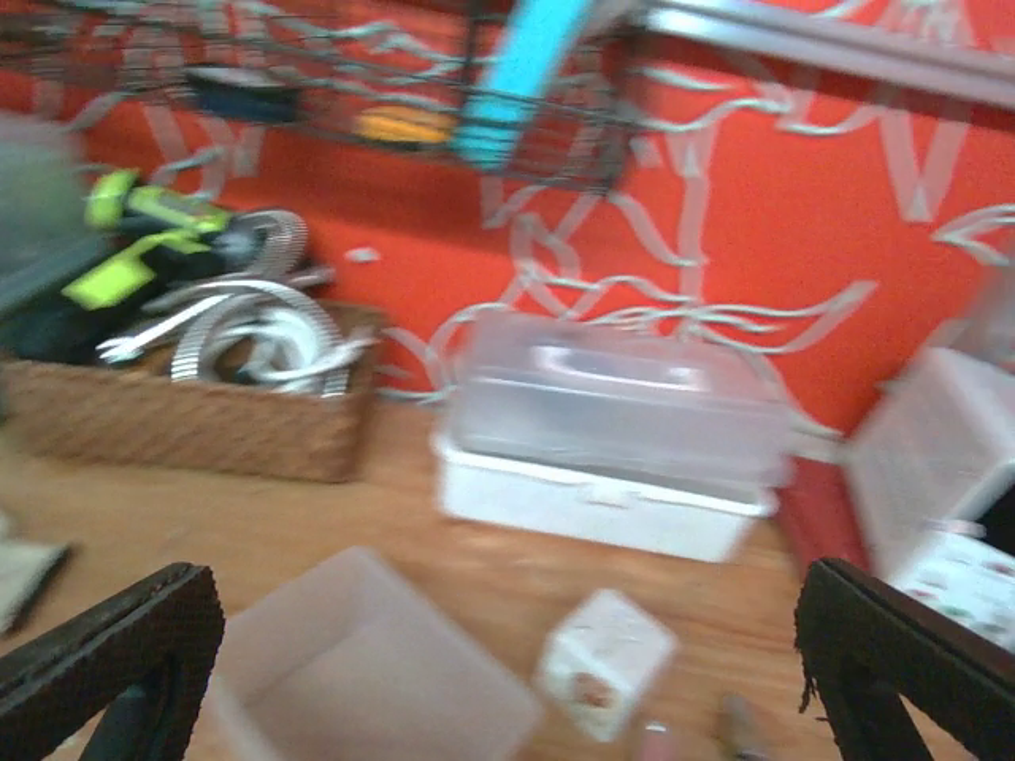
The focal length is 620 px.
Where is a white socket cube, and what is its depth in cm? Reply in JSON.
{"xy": [605, 657], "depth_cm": 35.3}
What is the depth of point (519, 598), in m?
0.448
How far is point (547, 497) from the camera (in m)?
0.480
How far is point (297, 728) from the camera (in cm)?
34.0
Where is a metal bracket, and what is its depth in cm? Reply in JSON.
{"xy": [755, 27], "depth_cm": 45.3}
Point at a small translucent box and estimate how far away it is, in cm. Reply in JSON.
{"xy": [343, 666], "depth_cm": 37.3}
